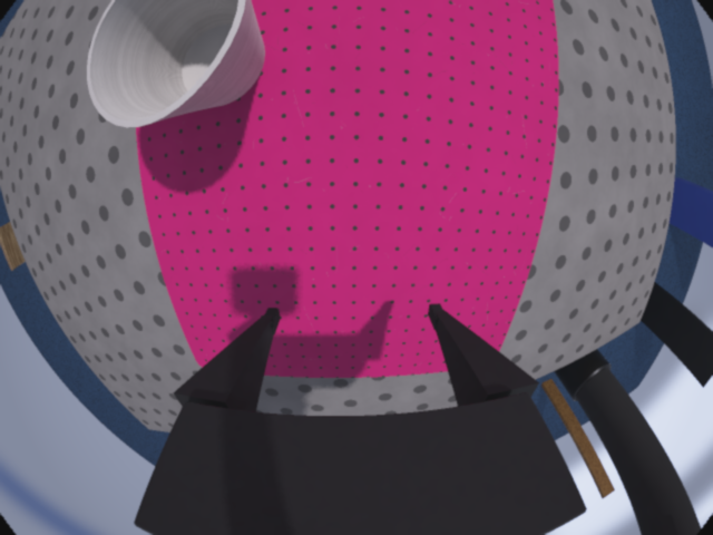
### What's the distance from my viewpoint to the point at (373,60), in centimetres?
13.4 centimetres.

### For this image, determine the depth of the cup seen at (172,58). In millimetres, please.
107 millimetres.

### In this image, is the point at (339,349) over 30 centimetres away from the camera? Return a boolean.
False

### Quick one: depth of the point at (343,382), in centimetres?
26.0 centimetres.

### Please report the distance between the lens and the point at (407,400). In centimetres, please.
28.1 centimetres.

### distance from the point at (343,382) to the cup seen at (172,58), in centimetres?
31.5 centimetres.

